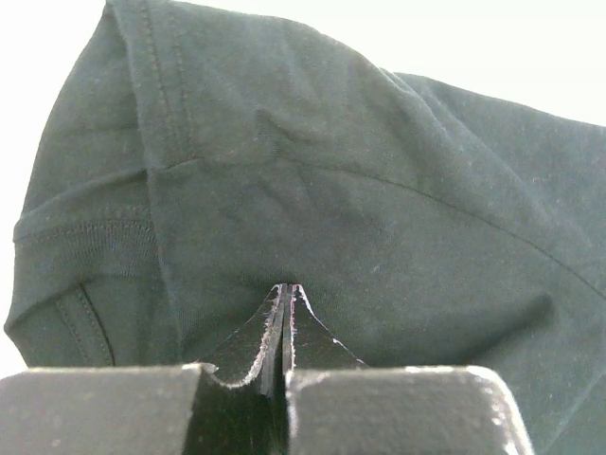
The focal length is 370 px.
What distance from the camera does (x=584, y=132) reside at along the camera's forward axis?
0.585 feet

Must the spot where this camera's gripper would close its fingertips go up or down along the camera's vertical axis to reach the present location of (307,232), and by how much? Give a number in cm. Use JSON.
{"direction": "up", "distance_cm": 2.4}

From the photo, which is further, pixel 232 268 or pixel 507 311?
pixel 507 311

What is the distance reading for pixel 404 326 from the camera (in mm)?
156

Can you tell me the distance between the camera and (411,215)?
15.9 cm

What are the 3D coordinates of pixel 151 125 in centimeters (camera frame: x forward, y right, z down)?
(13.3, -5.7, -3.8)

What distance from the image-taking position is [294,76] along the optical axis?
0.476 ft

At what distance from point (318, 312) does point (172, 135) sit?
0.09 meters

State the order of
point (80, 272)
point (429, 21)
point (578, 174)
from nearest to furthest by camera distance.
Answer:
1. point (80, 272)
2. point (429, 21)
3. point (578, 174)

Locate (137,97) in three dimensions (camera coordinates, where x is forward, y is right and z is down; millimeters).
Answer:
(132, -62, -48)

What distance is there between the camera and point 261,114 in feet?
0.46

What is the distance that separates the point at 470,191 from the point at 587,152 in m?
0.07

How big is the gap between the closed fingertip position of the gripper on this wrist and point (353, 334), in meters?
0.03

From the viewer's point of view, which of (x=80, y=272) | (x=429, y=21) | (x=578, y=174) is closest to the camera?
(x=80, y=272)

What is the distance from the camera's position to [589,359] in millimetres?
181

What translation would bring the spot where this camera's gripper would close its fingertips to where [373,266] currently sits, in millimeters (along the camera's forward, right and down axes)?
(5, 35, -9)

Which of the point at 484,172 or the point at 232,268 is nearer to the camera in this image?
the point at 232,268

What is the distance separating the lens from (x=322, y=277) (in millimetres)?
148

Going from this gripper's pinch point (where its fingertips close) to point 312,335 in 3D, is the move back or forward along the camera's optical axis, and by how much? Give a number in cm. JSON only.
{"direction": "back", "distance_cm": 5.3}

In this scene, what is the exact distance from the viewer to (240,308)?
0.14 meters

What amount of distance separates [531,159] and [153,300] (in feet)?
0.59

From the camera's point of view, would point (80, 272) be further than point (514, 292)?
No

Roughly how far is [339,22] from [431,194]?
0.08 meters

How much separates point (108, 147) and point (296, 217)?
0.07m

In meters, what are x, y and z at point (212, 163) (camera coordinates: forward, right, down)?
(0.137, -0.036, -0.025)

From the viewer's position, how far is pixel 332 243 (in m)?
0.15

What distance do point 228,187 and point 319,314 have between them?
62mm
